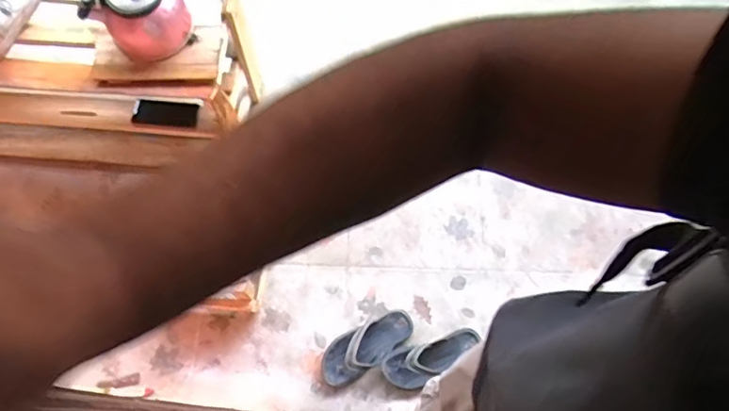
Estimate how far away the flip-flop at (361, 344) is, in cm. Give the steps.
Edge pixels: (321, 376), (410, 317)
Physical span ≈ 28.0 cm
Span in the image = √((410 - 321)² + (376 - 317)²) = 107 px
Focal length ≈ 530 px
Distance from the camera = focal length × physical span / span in the image = 530 × 28.0 / 107 = 138.7 cm
